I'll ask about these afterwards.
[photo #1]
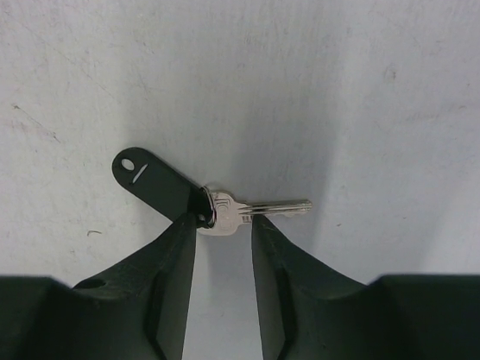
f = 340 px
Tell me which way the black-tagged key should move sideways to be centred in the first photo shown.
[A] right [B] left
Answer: [A] right
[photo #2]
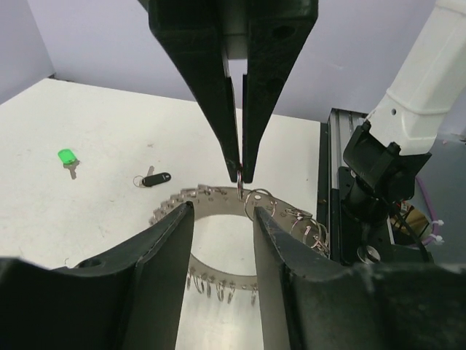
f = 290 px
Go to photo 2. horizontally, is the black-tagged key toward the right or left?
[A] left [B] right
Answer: [A] left
